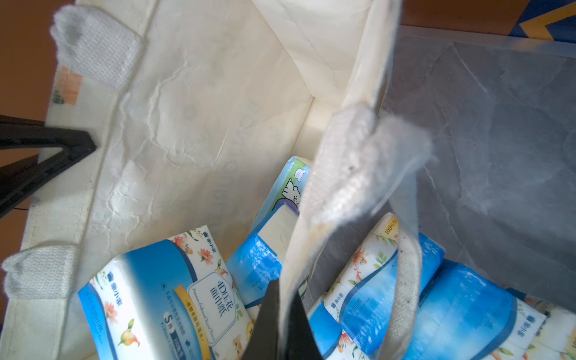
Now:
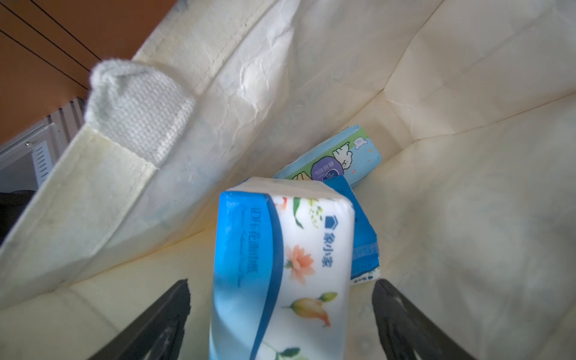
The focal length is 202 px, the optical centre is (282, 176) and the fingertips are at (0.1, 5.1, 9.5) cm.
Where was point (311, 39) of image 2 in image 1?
[180, 137]
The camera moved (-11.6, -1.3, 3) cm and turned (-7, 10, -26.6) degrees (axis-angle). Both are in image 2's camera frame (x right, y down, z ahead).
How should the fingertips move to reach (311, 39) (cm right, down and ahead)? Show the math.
In image 1: (180, 137)
Lens distortion: small
With the camera's turn undone = (180, 137) rotated by (7, -10, 26.6) degrees = (166, 48)
Shift in x = 166 − 311 = -145 px
Pixels from centre = 166 − 282 = -116 px
Depth = (focal length × move right − pixels from centre × move ahead) ÷ shift = (202 × (-11.6) − (-116) × 3) ÷ (-145) = (-2343.2 − (-348)) ÷ (-145) = -1995.2 ÷ (-145) = 13.8 cm
Right of the camera ≈ 2.0 cm
Down from the camera ≈ -8.8 cm
From the fingertips = (right, down, depth) − fingertips = (2.0, -8.8, 13.8) − (0.1, 5.1, 9.5) = (1.9, -13.9, 4.3) cm
Between the fingers? no
